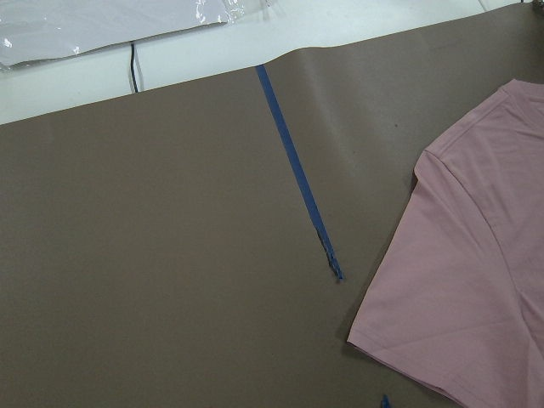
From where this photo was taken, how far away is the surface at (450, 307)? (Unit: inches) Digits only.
14.6
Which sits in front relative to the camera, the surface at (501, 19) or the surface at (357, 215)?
surface at (357, 215)
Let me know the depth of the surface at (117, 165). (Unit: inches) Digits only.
15.7
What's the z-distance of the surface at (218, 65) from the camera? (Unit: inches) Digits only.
22.1
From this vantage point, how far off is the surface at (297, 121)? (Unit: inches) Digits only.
16.8
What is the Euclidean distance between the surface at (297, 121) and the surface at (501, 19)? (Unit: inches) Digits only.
11.8
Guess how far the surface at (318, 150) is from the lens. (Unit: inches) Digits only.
16.4
